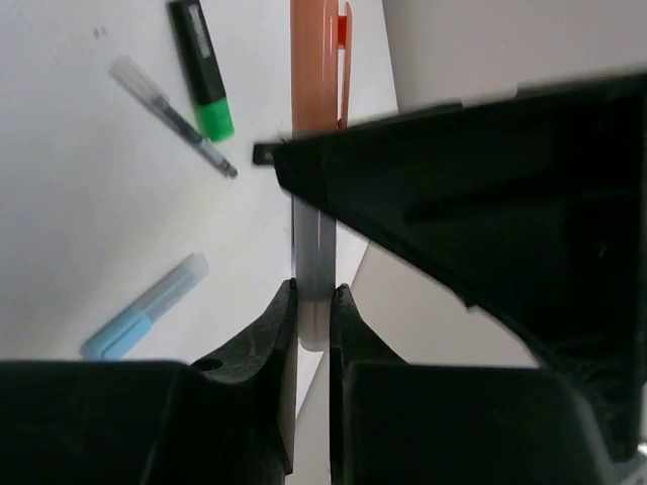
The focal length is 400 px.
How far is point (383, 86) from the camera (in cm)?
66.7
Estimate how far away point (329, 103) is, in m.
0.12
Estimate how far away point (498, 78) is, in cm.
68.7
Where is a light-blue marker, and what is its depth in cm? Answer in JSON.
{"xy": [124, 330], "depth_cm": 29.3}
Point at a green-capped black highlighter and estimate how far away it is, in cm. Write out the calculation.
Position in the image: (187, 17)
Edges: (186, 73), (217, 65)
Size in pixels = √((217 - 186)² + (73 - 65)²) = 32 px
Actual size ≈ 2.4 cm
Depth = focal length × actual size / size in pixels = 400 × 2.4 / 32 = 30.0 cm
